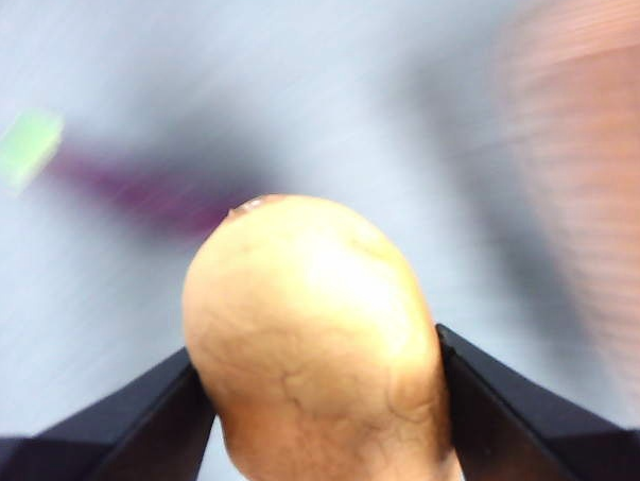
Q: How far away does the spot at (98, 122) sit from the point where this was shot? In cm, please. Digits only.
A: 35.6
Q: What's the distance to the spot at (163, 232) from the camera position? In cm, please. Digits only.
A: 34.3
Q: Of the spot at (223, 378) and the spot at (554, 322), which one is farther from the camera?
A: spot at (554, 322)
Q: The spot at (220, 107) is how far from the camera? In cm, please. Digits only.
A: 37.6
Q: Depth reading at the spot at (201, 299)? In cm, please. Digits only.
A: 9.6
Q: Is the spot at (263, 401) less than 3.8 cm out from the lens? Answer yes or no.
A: no
